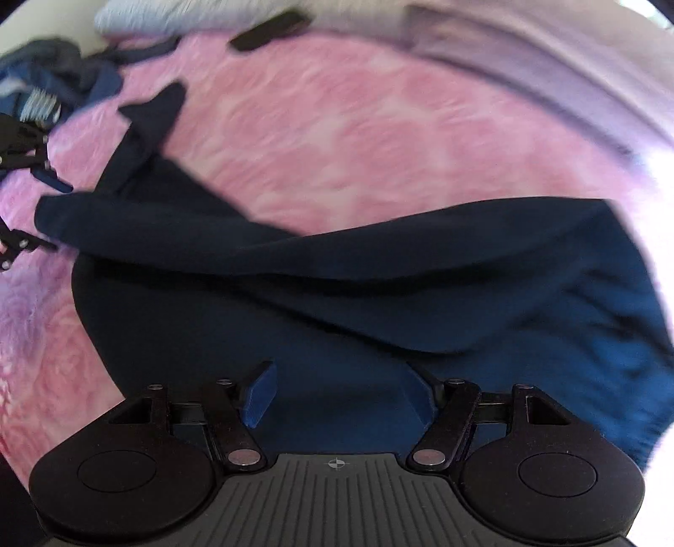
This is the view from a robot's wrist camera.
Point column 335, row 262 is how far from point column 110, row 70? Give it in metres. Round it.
Approximately 0.63 metres.

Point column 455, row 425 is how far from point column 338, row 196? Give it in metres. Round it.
Approximately 0.27 metres.

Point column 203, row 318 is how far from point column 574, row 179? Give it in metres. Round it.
Approximately 0.52 metres.

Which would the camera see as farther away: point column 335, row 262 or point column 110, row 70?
Point column 110, row 70 sits farther back.

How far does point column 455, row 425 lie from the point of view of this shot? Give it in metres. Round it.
About 0.07 metres from the camera.

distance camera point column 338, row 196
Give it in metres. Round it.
Around 0.30 metres.

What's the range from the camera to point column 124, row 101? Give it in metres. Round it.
About 0.40 metres from the camera.

